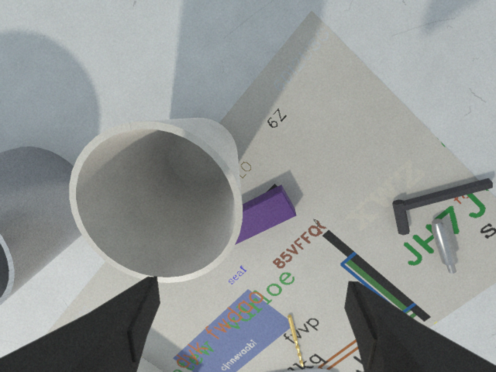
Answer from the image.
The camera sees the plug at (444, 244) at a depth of 22.7 centimetres.
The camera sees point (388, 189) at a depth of 22.6 centimetres.
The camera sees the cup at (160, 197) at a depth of 19.7 centimetres.
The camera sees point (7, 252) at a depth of 16.6 centimetres.
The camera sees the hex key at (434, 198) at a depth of 21.9 centimetres.
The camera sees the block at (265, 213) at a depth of 22.3 centimetres.
